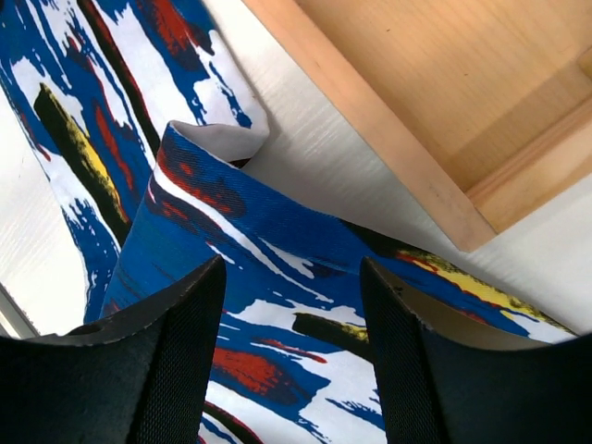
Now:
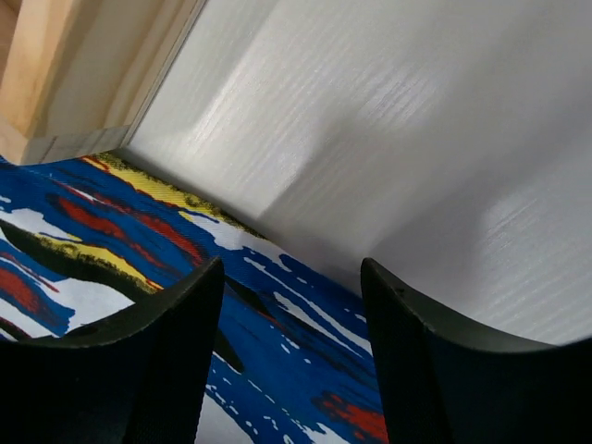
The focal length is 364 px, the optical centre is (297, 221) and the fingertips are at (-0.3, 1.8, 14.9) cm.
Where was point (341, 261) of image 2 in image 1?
out of view
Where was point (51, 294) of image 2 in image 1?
[312, 366]
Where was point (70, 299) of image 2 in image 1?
[333, 369]
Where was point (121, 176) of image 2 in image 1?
[448, 277]
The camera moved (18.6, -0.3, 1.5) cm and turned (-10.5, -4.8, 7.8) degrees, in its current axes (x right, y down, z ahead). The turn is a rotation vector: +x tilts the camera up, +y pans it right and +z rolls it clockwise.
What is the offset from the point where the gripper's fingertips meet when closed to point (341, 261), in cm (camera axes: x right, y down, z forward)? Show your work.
In image 1: out of view, so can't triangulate
Depth by eye ≈ 15.2 cm
Right of the camera = (x − centre x) × depth ÷ focal length = (341 − 297) × 15.2 ÷ 364 = 1.8 cm
Down from the camera = (y − centre y) × depth ÷ focal length = (261 − 221) × 15.2 ÷ 364 = 1.7 cm
Offset = (right, down, depth) − fingertips = (1.8, 1.7, 15.2) − (-0.3, 1.8, 14.9) = (2.1, -0.1, 0.3) cm
Is that point where the fingertips would close? maybe
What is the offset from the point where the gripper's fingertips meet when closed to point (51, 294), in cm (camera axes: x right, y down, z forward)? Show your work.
In image 1: (312, 366)
Lens distortion: small
Without the rotation = (312, 366) rotated by (10.5, 4.8, -7.8) degrees = (355, 289)
Shift in x = 355 − 51 = 304 px
Pixels from centre = 355 − 297 = 58 px
Depth = (focal length × move right − pixels from centre × move ahead) ÷ shift = (364 × 18.6 − 58 × 1.5) ÷ 304 = (6770.4 − 87) ÷ 304 = 6683.4 ÷ 304 = 22.0 cm
Right of the camera ≈ -15.1 cm
Down from the camera ≈ 4.5 cm
Offset = (right, down, depth) − fingertips = (-15.1, 4.5, 22.0) − (-0.3, 1.8, 14.9) = (-14.8, 2.7, 7.1) cm
Is that point where the fingertips would close? no
